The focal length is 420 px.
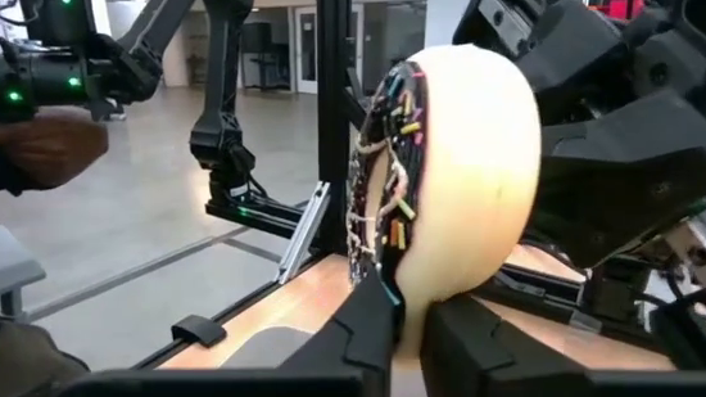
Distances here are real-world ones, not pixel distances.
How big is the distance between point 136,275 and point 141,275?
0.078ft

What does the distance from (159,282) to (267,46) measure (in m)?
3.18

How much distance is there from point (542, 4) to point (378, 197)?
5.70 inches

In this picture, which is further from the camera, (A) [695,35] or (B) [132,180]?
(B) [132,180]

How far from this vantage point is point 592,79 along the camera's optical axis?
0.14 m

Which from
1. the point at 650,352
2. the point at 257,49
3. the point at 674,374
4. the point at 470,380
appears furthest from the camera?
the point at 257,49

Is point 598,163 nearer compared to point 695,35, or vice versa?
point 598,163

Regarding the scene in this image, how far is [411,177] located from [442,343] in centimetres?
3.2

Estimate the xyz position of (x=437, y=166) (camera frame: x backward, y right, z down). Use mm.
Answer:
(-77, 16, -6)

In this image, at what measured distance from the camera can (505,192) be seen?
0.08 meters

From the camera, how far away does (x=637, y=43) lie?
0.464ft

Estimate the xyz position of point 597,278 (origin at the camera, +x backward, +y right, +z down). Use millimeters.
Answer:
(-442, 267, 87)

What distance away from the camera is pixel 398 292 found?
0.08 meters

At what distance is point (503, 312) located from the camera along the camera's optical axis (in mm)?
486

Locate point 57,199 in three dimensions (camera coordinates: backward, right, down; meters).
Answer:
(-2.958, -2.100, 0.010)

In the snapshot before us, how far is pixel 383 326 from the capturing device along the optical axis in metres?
0.07

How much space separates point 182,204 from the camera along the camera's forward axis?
9.540 ft

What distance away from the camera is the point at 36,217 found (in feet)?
8.72

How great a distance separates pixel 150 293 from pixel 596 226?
2086 mm

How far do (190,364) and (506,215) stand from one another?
0.40 m

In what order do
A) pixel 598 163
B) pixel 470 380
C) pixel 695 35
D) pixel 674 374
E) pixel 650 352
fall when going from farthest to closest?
1. pixel 650 352
2. pixel 695 35
3. pixel 598 163
4. pixel 470 380
5. pixel 674 374

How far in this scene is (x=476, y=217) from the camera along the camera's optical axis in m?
0.08

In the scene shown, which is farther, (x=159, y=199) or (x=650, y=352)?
(x=159, y=199)
